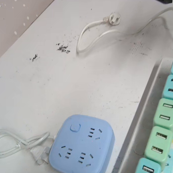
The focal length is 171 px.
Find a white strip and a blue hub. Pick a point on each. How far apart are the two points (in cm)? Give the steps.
White strip: pixel (142, 115), depth ~ 28.3 cm
Blue hub: pixel (83, 147), depth ~ 28.1 cm
Offset in the image plane ~ 11.0 cm
Depth offset = 28.3 - 28.1 = 0.2 cm
Distance = sqrt(offset in the image plane**2 + depth offset**2) = sqrt(11.0**2 + 0.2**2) = 11.0 cm
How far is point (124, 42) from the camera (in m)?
0.44
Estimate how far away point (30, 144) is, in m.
0.33
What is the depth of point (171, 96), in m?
0.23
